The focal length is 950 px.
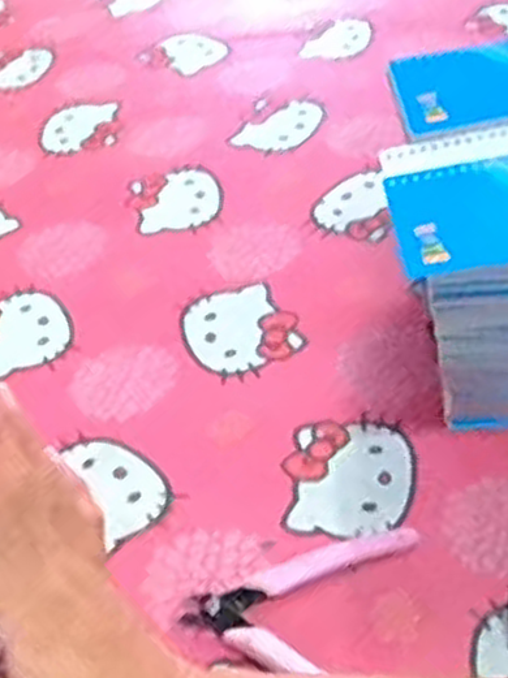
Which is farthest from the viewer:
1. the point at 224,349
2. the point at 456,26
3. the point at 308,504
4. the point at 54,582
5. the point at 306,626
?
the point at 456,26

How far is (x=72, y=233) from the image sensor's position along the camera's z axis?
74.0 cm

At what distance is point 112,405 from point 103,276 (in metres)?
0.13

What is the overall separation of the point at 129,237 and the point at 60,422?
17.9 cm

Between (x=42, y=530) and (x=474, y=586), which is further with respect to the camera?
(x=474, y=586)

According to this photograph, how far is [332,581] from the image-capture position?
495mm

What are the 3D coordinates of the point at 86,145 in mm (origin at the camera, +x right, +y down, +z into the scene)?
(-146, -169, 826)

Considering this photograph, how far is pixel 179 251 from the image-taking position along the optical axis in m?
0.70

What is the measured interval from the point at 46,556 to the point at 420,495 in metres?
0.25

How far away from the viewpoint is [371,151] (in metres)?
0.74

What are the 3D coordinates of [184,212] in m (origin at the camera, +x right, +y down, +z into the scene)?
(-0.054, -0.098, 0.735)

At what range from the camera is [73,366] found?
0.64 m

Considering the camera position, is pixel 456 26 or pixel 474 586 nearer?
pixel 474 586

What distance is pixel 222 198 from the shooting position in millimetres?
745

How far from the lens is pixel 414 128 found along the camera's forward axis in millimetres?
529

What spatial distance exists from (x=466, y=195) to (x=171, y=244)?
28.4 cm

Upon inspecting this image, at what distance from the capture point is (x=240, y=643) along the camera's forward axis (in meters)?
0.47

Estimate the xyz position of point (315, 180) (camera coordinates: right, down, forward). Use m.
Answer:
(0.049, -0.125, 0.740)

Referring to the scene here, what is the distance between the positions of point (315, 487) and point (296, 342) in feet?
0.37

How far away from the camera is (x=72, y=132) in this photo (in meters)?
0.84

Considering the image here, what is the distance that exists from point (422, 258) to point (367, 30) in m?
0.51

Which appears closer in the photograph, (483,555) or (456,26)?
(483,555)

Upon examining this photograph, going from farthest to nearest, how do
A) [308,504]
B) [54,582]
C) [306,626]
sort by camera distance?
[308,504]
[306,626]
[54,582]
